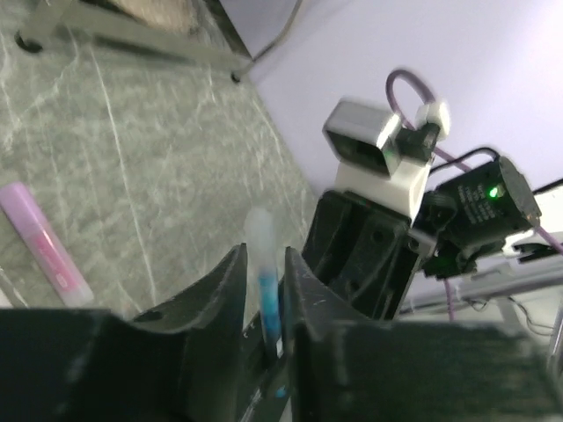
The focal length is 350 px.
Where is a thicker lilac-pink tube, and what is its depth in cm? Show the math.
Location: (20, 207)
Endpoints: (32, 253), (57, 237)
Apparent size = √((57 - 32)² + (253 - 237)²) = 30 px
Physical size ≈ 2.4 cm
Depth = focal length · physical size / apparent size = 350 · 2.4 / 30 = 28.0 cm
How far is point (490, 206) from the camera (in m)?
0.23
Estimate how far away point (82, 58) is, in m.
0.41
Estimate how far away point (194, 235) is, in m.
0.45
